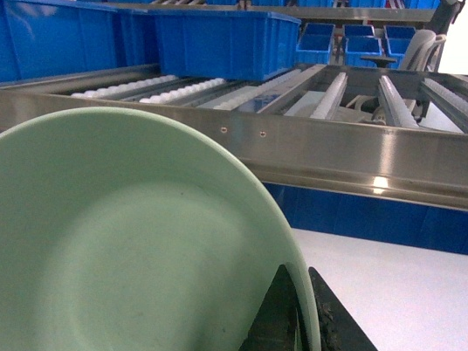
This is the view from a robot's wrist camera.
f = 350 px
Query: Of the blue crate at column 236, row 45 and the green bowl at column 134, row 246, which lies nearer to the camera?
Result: The green bowl.
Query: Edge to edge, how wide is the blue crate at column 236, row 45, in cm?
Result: 17.0 cm.
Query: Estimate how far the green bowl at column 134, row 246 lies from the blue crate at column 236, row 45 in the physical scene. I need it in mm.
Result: 929 mm.
